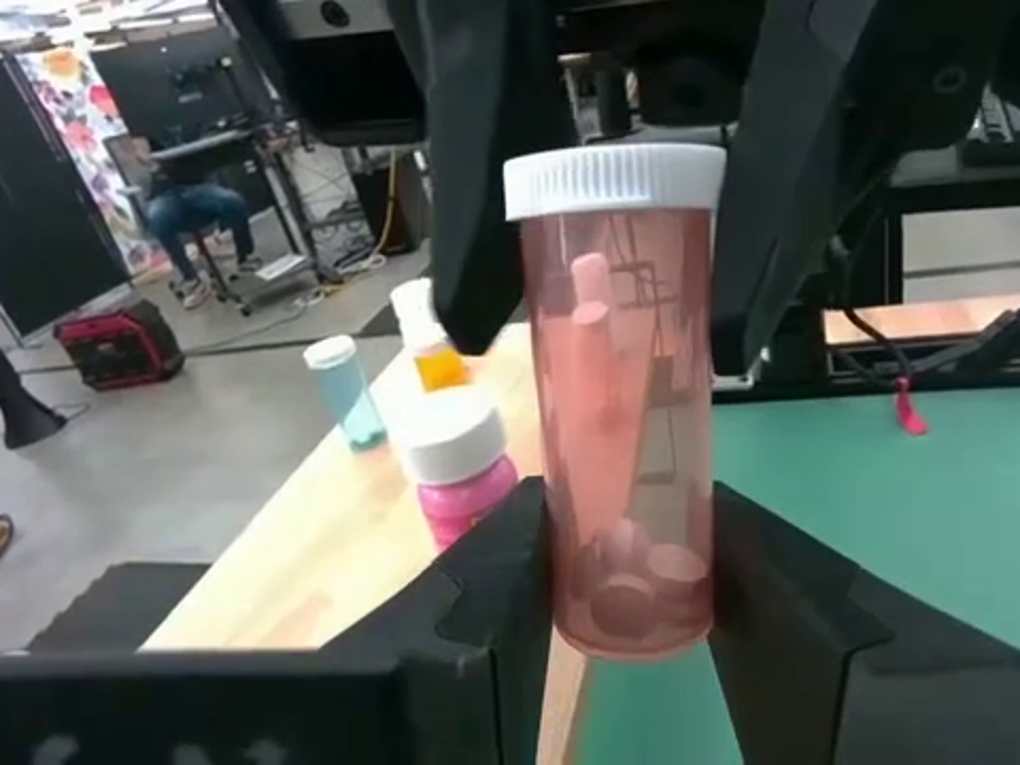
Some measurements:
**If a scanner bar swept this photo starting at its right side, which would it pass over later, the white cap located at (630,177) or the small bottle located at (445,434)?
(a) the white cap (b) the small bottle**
b

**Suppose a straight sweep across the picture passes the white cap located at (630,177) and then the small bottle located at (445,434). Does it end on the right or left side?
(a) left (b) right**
a

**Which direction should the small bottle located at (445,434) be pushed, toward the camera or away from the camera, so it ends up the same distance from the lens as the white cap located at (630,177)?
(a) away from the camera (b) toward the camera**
b

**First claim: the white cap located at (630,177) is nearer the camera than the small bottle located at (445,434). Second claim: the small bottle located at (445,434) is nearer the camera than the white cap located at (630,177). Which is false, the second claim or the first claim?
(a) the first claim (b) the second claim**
b

